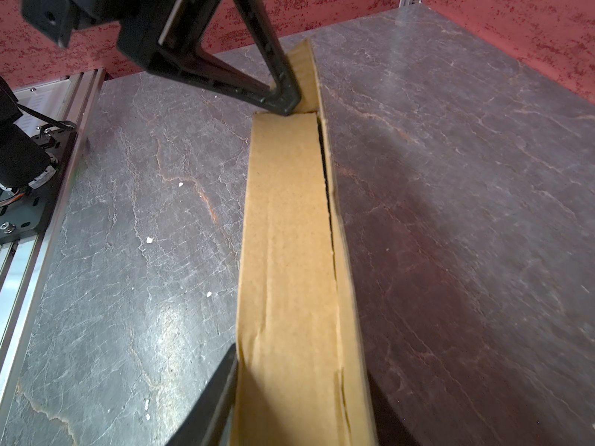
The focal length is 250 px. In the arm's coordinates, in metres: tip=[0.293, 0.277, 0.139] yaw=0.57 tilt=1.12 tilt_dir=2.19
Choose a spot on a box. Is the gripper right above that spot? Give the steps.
Box: at (286, 231)
Going straight down, the gripper lands at: (284, 359)
Offset right in the image ≈ 0.003 m
Offset up in the image ≈ 0.043 m
Image right, in the arm's axes = (cos(yaw), sin(yaw)) = (cos(0.57), sin(0.57)) = (0.842, 0.540)
Image up, in the arm's axes = (-sin(yaw), cos(yaw)) = (-0.540, 0.842)
Move = offset right × image right + offset up × image up = 0.003 × (0.842, 0.540) + 0.043 × (-0.540, 0.842) = (-0.021, 0.038) m
New position = tip + move = (0.293, 0.277) + (-0.021, 0.038) = (0.272, 0.315) m
Length of the move = √((-0.021)² + 0.038²) = 0.043 m
Lined up (within 0.02 m)? 0.043 ≥ 0.02, so no
